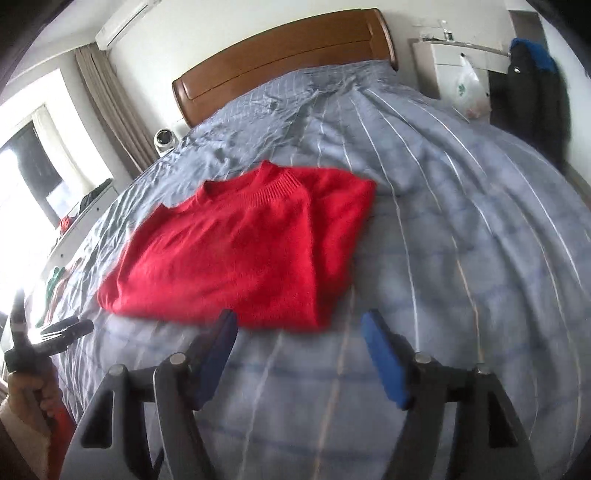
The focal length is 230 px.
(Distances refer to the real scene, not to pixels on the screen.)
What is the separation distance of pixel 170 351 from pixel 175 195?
0.422 meters

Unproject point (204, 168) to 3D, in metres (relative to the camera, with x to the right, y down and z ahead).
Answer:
(-0.248, -0.227, 0.536)

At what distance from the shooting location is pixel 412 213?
0.202 meters

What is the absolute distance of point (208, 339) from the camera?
0.085 m

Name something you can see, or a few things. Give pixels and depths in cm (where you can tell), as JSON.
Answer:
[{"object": "plastic bag", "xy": [469, 89]}, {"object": "wooden headboard", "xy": [284, 63], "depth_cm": 116.3}]

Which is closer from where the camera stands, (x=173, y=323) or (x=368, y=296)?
(x=368, y=296)

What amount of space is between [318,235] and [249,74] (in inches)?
67.36

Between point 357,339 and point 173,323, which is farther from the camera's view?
point 173,323

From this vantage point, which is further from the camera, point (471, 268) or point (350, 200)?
point (350, 200)

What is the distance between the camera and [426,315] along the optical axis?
0.129m

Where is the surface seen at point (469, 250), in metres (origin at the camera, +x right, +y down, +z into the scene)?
(0.145, -0.003, 0.153)

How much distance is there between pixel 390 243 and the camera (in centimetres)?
18.4

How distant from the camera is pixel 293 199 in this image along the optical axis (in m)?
0.260

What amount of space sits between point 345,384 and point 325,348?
0.029 m

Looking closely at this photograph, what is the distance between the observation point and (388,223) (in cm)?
20.2

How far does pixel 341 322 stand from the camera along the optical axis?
0.150 m

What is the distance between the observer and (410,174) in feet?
0.787

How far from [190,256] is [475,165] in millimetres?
361
